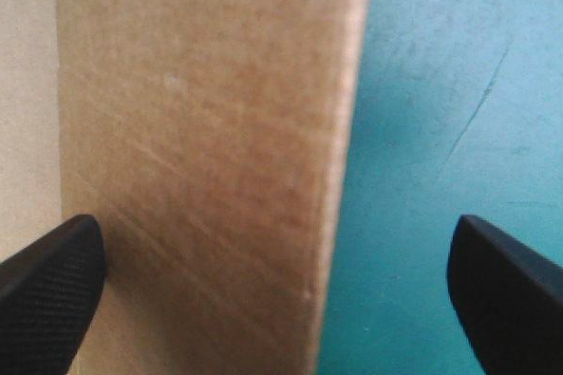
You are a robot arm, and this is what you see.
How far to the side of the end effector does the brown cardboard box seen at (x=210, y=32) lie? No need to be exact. left: 12 millimetres
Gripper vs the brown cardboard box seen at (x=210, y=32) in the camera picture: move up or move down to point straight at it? up
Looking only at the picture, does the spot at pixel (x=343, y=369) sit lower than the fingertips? yes
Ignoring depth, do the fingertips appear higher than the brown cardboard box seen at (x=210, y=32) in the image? no
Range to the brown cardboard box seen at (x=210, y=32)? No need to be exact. about 86 millimetres
